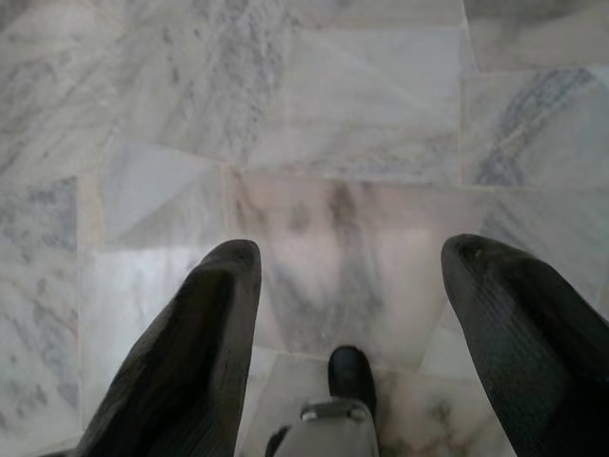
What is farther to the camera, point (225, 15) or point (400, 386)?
point (225, 15)

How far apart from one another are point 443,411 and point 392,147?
465mm

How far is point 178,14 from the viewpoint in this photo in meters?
0.856

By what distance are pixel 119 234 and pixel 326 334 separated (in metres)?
0.459

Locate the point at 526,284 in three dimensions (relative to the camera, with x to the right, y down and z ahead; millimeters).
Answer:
(39, 10, 67)

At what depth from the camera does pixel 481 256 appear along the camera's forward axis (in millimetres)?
81

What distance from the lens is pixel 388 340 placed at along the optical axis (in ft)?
2.181

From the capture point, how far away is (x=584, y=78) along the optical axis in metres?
0.713

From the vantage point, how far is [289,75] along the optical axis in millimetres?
782

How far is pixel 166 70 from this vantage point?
0.838 metres

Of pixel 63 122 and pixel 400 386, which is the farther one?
pixel 63 122

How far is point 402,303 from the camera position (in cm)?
67.2

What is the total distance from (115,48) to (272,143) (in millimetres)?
449

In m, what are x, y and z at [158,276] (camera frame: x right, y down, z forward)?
(-0.279, 0.101, 0.751)

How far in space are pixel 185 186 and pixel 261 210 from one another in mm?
168

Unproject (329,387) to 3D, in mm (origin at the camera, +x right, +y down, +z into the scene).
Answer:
(47, 279, 660)

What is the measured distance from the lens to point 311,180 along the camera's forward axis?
2.410 ft

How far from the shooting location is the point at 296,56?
2.585 feet

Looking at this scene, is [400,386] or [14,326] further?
[14,326]

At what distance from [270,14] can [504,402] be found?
0.888 meters

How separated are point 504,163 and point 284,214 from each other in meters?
0.408
